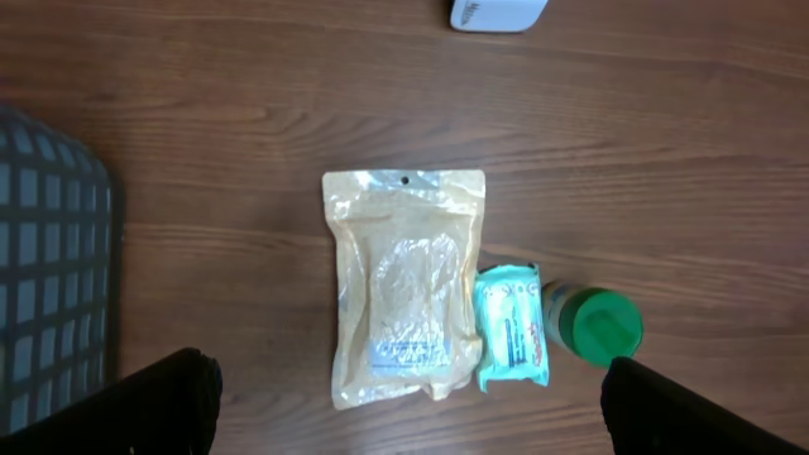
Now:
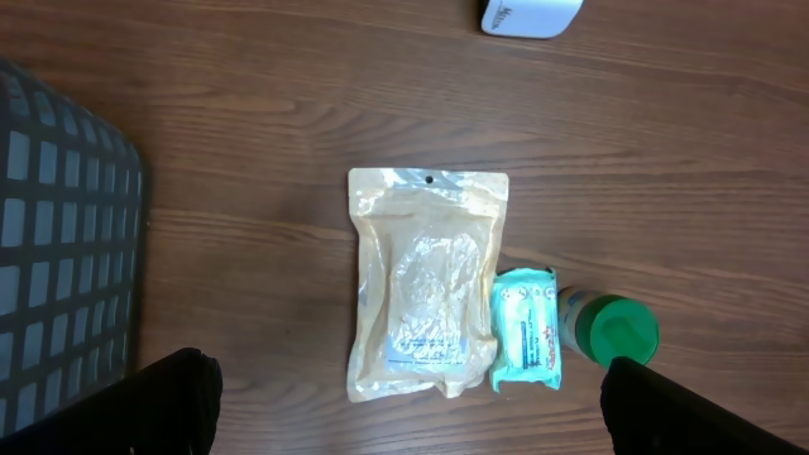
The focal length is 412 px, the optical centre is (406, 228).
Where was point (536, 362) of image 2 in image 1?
[522, 359]
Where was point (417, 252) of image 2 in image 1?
[396, 254]
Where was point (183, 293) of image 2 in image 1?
[162, 308]
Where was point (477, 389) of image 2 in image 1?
[464, 390]
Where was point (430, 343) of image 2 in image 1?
[413, 345]
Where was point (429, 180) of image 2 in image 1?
[404, 180]
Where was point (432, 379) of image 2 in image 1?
[418, 382]
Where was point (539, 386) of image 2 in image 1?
[527, 383]
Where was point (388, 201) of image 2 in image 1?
[365, 204]
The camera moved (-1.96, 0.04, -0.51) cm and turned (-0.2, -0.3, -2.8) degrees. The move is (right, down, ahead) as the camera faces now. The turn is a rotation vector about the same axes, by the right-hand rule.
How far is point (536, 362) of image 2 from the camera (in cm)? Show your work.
Same point in image 1: (522, 359)
Lens distortion: small
With the camera's turn undone = (522, 359) rotated by (0.2, 0.3, 2.8) degrees = (518, 363)
Disparity in x = 518 - 536 = -18 px
Pixels from centre = 518 - 406 = 112 px
Depth = (focal length * move right - pixels from centre * move ahead) / disparity = (412 * (-1.96) - 112 * (-0.51)) / (-18) = (-807.52 - (-57.12)) / (-18) = -750.4 / (-18) = 41.7 cm
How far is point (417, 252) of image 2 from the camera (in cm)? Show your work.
Same point in image 1: (396, 254)
Lens distortion: small
With the camera's turn undone = (396, 254) rotated by (0.2, 0.3, 2.8) degrees = (397, 252)
Disparity in x = 397 - 417 = -20 px
Pixels from centre = 397 - 406 = -9 px
Depth = (focal length * move right - pixels from centre * move ahead) / disparity = (412 * (-1.96) - (-9) * (-0.51)) / (-20) = (-807.52 - 4.59) / (-20) = -812.11 / (-20) = 40.6 cm
